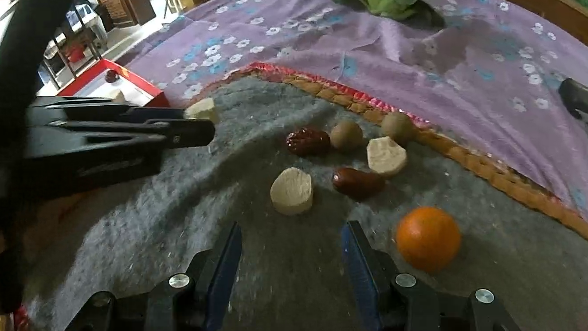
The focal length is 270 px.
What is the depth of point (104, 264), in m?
0.158
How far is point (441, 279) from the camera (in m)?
0.124
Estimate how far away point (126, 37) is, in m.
2.832
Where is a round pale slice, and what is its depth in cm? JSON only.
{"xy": [292, 190], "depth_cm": 16.3}
